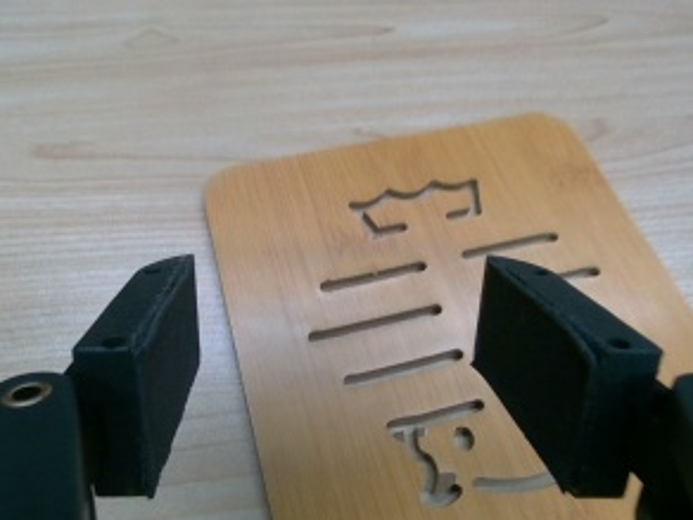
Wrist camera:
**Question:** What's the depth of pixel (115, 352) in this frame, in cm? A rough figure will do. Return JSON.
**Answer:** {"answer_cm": 7}

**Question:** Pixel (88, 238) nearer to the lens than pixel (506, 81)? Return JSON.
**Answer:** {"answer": true}

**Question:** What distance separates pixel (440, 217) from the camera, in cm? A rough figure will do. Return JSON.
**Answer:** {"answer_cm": 18}

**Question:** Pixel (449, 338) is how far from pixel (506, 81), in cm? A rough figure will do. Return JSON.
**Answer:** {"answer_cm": 12}

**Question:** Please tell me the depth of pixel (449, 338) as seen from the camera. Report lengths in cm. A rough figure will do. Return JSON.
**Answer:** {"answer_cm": 16}

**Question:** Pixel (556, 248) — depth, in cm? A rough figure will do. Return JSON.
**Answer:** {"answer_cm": 18}

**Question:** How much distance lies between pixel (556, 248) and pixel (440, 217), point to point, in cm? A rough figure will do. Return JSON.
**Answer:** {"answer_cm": 4}

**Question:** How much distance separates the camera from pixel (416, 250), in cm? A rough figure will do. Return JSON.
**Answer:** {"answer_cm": 17}

